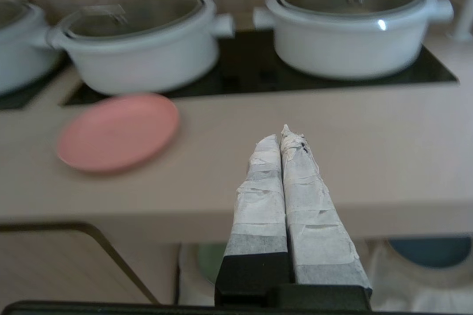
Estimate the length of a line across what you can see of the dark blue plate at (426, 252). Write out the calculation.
Real span ≈ 15.9 cm
Edge pixels: (399, 254), (470, 251)
Span in pixels = √((470 - 399)² + (254 - 251)²) = 71 px
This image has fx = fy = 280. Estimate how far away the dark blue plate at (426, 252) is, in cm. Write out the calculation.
Distance = focal length · real span / span in pixels = 280 · 15.9 / 71 = 62.7 cm
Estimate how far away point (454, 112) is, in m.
0.445
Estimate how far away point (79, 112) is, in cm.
54.3
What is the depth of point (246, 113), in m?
0.490
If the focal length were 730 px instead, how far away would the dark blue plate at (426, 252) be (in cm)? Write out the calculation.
Distance = focal length · real span / span in pixels = 730 · 15.9 / 71 = 163.5 cm
